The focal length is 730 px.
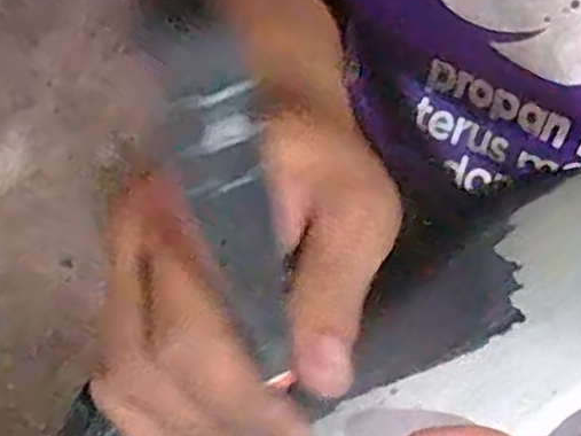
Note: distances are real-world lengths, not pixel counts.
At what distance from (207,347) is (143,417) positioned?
36 mm

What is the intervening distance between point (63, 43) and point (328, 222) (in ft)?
2.607

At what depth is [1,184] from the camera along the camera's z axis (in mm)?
864

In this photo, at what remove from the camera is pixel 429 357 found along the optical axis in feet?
0.737

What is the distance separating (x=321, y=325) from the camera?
0.198 metres

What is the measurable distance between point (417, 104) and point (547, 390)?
0.157m

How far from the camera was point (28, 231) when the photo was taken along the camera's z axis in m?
0.813

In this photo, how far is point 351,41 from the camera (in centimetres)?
33.1

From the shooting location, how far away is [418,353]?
227 mm

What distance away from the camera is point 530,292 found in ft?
0.755

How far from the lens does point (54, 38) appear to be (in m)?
0.945

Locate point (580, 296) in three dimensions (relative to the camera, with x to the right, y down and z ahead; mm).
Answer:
(94, 25, 225)

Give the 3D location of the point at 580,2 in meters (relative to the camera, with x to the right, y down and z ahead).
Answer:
(0.092, -0.068, 0.232)

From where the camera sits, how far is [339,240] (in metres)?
0.216

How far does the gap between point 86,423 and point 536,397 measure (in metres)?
0.187

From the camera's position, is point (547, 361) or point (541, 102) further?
point (541, 102)

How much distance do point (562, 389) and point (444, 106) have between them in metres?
0.152

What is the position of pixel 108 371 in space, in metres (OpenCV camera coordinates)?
(-0.050, 0.043, 0.207)

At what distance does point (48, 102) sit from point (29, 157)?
7.6cm
